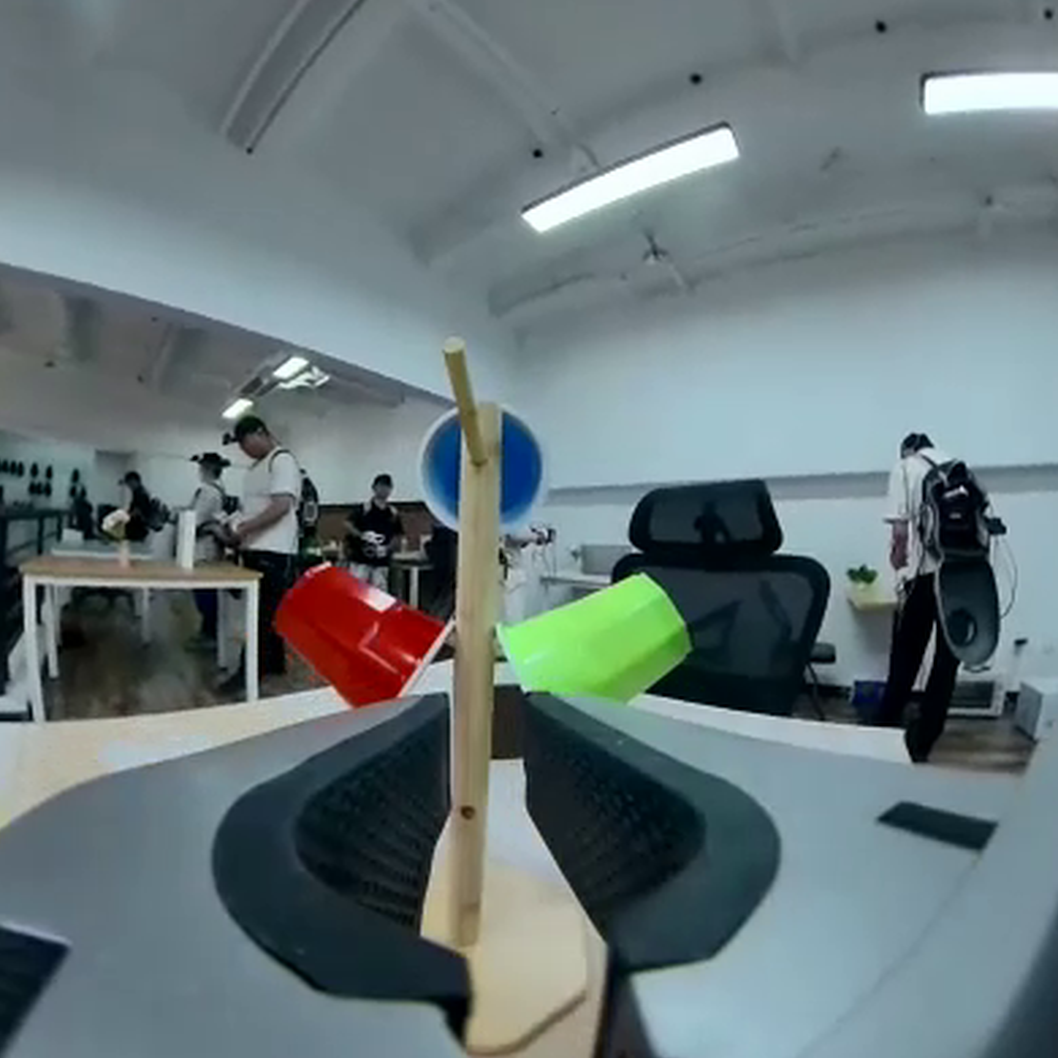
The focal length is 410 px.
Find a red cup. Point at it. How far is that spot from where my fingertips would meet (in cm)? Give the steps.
Where the fingertips would meet: at (514, 685), depth ~ 11.0 cm
Red cup: at (345, 630), depth ~ 18.7 cm
Forward = object depth - fingertip depth = 18.7 - 11.0 = 7.7 cm
Right of the fingertips ~ -7.6 cm
Down from the fingertips ~ 1.1 cm
Distance = sqrt(forward**2 + right**2 + down**2) = sqrt(7.7**2 + (-7.6)**2 + 1.1**2) = 10.9 cm
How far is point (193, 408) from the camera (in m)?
4.494
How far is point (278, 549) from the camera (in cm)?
243.2
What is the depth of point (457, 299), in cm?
367.5
